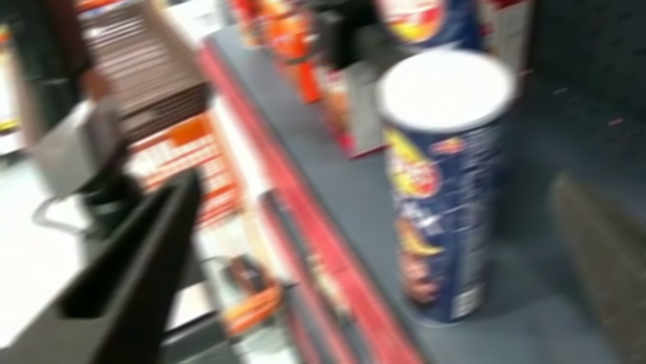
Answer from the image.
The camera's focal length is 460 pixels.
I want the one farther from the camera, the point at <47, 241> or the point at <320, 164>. the point at <47, 241>
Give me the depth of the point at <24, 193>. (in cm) 215.5 cm
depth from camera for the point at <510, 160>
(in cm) 47.2 cm
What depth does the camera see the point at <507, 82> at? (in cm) 22.9 cm
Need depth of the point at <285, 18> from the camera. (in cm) 60.0 cm
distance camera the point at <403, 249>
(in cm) 33.3 cm
